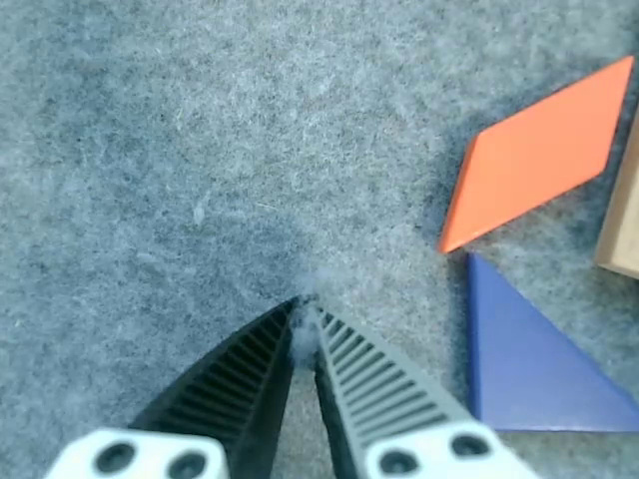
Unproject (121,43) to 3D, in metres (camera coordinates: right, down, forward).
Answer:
(-0.062, -0.061, 0.142)

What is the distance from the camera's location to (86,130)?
14.0 centimetres

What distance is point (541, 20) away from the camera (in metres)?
0.133

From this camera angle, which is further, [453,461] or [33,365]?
[33,365]

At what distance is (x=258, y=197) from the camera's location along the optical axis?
0.136 meters

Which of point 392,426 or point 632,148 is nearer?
point 392,426

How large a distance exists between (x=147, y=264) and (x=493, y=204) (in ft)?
0.331

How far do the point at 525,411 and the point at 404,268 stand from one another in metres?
0.048

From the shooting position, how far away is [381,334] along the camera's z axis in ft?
0.425

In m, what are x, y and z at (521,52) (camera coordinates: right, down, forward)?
(0.060, -0.055, 0.133)

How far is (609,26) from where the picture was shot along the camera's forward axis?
0.132m

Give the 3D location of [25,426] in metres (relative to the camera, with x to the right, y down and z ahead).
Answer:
(-0.088, 0.056, 0.135)

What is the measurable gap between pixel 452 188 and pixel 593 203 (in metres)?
0.039

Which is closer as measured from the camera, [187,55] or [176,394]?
[176,394]

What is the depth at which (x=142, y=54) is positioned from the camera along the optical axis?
0.141 meters

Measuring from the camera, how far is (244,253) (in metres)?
0.135

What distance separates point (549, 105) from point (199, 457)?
0.118m

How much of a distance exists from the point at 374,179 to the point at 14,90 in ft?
0.385

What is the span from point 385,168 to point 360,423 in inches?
2.99

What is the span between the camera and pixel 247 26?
0.140 metres

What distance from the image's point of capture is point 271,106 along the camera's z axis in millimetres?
137
